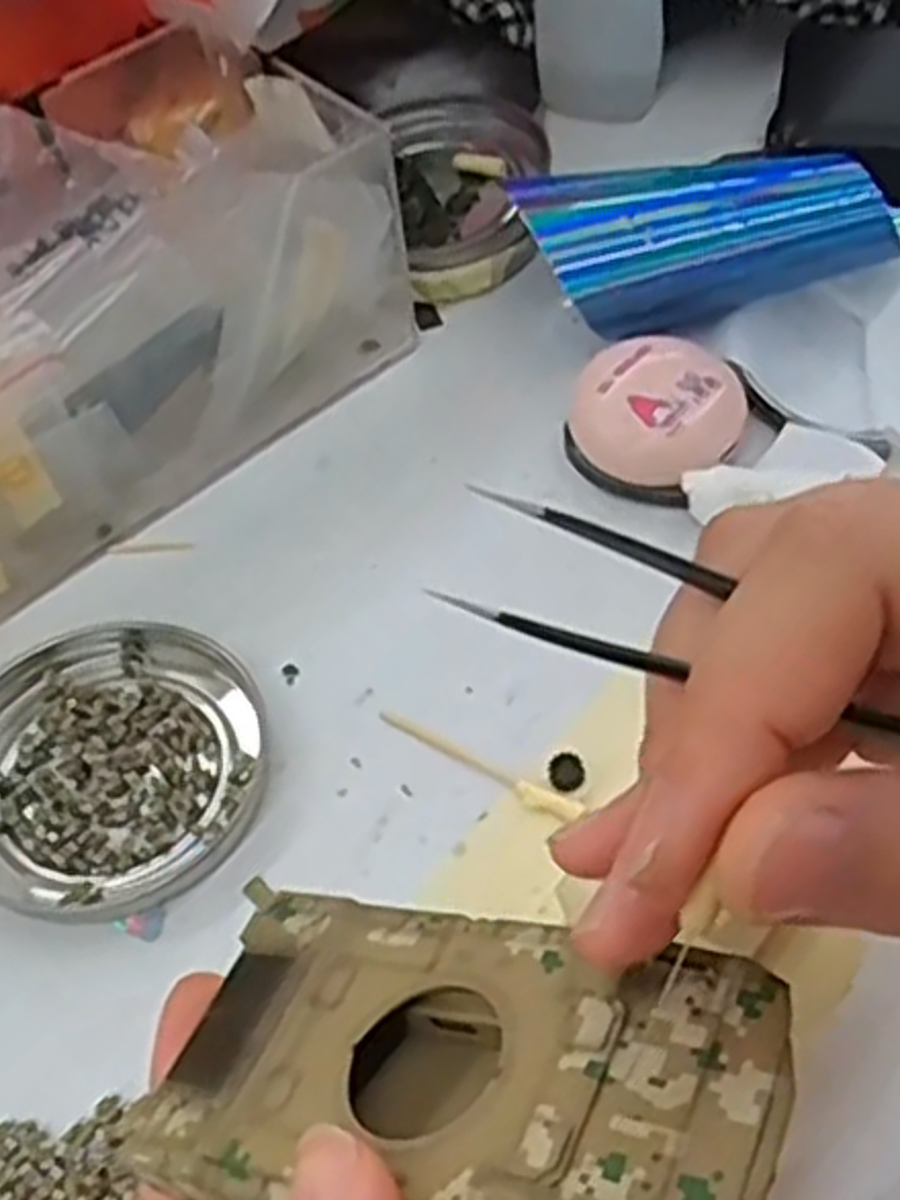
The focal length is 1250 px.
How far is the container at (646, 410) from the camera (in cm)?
35.2
